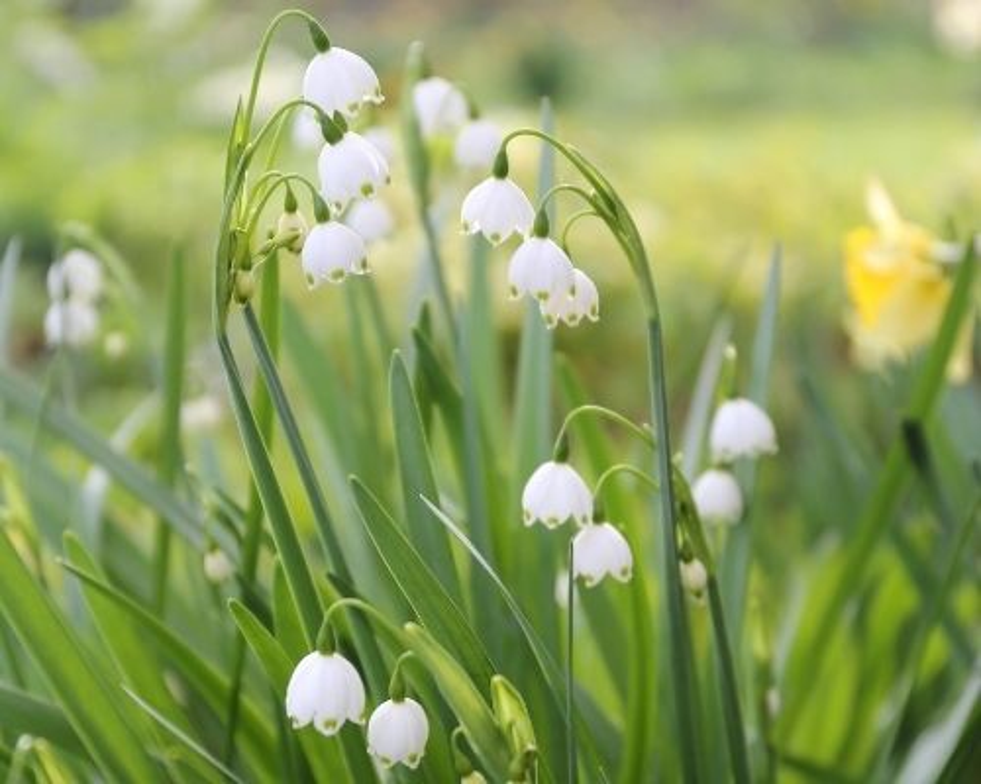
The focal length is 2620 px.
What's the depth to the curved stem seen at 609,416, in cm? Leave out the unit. 69.5
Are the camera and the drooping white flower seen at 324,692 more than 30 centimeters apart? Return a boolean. True
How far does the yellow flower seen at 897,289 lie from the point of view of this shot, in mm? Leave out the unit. 1009
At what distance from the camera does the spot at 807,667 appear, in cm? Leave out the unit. 94.2
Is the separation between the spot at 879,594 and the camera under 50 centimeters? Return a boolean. False
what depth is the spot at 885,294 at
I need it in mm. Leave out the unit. 1013
